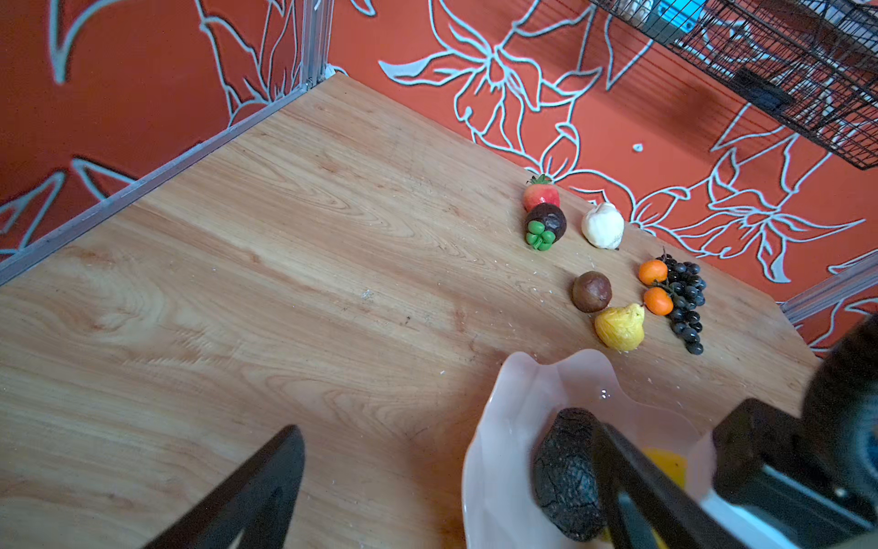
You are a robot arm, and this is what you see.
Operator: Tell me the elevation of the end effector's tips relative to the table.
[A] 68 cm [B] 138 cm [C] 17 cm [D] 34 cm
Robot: [C] 17 cm
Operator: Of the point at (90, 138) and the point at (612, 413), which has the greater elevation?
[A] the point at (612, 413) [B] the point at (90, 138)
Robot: [A] the point at (612, 413)
